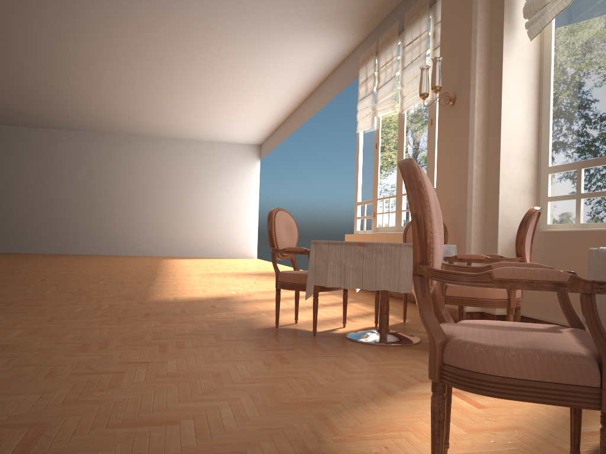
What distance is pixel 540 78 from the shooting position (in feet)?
13.9

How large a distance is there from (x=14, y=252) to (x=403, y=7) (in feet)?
47.7

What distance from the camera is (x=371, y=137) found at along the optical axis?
7.87 m

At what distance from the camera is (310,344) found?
11.2 feet

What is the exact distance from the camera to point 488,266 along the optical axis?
171 centimetres

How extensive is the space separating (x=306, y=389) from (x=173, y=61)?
351 inches

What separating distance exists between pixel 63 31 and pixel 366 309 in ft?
23.0

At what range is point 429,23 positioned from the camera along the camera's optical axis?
6181 mm

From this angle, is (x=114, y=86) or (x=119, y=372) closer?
(x=119, y=372)

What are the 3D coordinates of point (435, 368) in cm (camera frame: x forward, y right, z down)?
(138, 35, 36)

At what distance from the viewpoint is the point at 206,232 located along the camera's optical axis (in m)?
18.0

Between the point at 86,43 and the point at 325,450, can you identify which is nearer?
the point at 325,450

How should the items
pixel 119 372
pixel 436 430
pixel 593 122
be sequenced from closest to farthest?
pixel 436 430
pixel 119 372
pixel 593 122

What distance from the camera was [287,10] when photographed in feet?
25.0

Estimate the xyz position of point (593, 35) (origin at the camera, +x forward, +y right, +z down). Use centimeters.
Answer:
(374, 207, -141)

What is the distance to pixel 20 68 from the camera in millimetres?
10665

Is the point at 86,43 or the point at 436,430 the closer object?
the point at 436,430

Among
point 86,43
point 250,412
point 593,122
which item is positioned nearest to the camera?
point 250,412

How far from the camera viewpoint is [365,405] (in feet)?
7.09

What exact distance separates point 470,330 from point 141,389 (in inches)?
58.5

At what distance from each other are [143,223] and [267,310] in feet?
44.3

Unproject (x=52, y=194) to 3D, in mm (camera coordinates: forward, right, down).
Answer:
(16798, -8022, -1237)

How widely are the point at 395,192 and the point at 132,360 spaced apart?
15.8 ft
